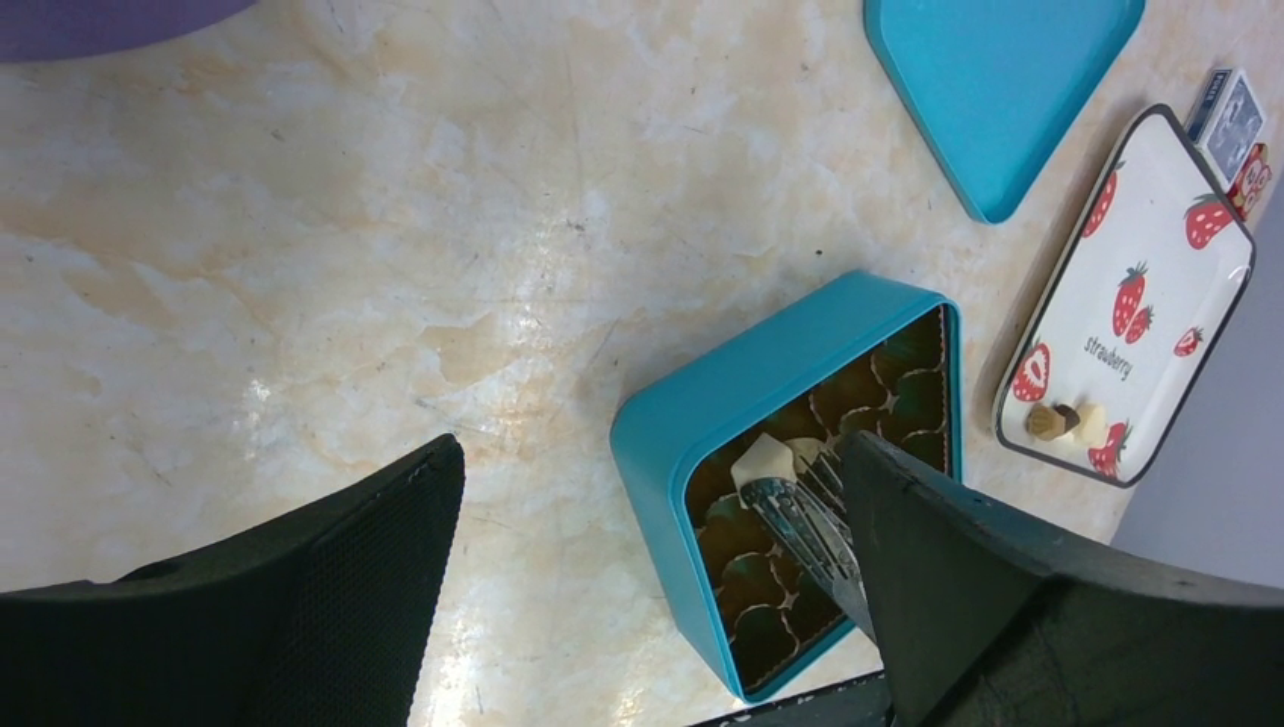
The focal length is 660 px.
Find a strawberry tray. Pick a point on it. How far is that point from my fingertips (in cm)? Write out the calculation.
Where the fingertips would meet: pixel (652, 449), depth ≈ 14.9 cm
Strawberry tray: pixel (1153, 229), depth ≈ 53.6 cm
Forward = object depth − fingertip depth = 53.6 − 14.9 = 38.7 cm
Right of the fingertips ≈ 41.5 cm
Down from the fingertips ≈ -13.1 cm
Distance = √(forward² + right² + down²) = √(38.7² + 41.5² + (-13.1)²) = 58.2 cm
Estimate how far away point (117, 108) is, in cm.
18.6
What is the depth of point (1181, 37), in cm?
46.9
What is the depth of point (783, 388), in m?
0.28
